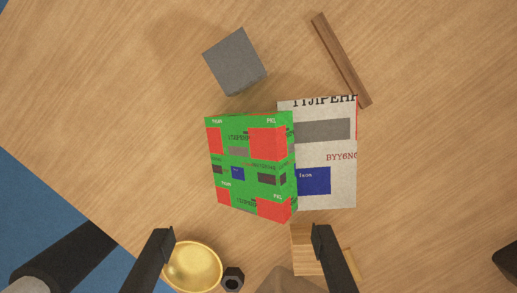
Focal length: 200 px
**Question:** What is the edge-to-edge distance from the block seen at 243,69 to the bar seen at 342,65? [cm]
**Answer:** about 7.3 cm

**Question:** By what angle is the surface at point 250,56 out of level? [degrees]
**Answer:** about 0 degrees

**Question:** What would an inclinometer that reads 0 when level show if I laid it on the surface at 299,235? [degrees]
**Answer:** about 90 degrees

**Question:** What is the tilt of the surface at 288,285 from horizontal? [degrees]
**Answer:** about 90 degrees

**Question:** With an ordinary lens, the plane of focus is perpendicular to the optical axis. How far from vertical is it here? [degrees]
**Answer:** about 76 degrees

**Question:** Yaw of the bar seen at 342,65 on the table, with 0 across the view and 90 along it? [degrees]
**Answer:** about 55 degrees

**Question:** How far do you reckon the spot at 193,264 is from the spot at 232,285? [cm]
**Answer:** about 7.1 cm

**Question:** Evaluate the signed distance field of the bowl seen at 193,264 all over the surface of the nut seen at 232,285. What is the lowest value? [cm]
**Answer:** about 0.6 cm

